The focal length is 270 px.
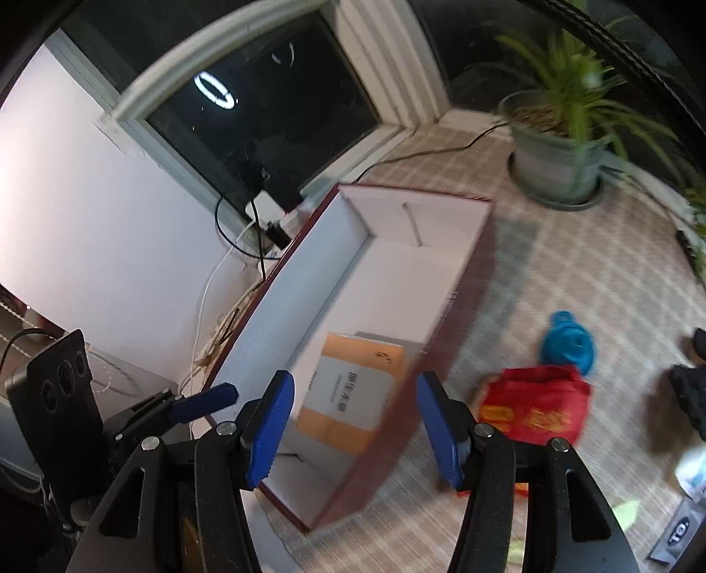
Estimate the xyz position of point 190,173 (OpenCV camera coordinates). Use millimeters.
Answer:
(-244, -198, 320)

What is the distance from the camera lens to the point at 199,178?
13.34 inches

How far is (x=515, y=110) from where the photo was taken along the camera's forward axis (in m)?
0.248

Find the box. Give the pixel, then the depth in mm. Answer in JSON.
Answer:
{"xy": [423, 206], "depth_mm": 264}

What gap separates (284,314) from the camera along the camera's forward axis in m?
0.312

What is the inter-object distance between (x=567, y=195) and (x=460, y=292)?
0.773 feet

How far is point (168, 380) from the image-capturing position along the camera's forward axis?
1.406 feet

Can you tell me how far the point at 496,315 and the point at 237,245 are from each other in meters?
0.381

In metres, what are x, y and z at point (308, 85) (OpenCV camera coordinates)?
(-0.081, -0.394, 0.364)

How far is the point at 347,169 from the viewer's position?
476 mm

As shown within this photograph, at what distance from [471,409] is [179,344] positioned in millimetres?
463

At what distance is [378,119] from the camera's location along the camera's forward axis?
1.604ft

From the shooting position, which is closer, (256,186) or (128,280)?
(128,280)

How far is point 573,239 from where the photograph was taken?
9.59 inches

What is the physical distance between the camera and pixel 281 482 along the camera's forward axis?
0.196 m

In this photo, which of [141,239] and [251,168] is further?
[251,168]

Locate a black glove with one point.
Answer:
(691, 392)

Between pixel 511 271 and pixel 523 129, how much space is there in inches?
6.55

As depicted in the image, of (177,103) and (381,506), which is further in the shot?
(177,103)
